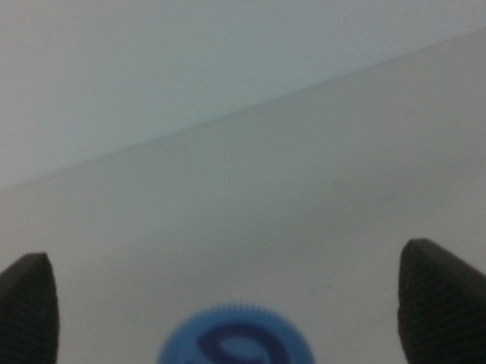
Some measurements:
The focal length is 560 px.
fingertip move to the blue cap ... Right: 0.010 m, then down: 0.153 m, then forward: 0.171 m
